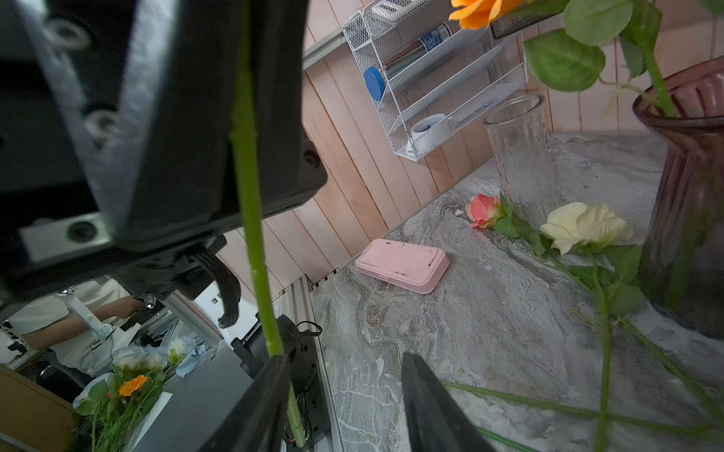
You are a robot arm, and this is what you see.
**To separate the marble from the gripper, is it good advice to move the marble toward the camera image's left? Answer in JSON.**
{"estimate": "no"}

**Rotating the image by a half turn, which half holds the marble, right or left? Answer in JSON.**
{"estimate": "left"}

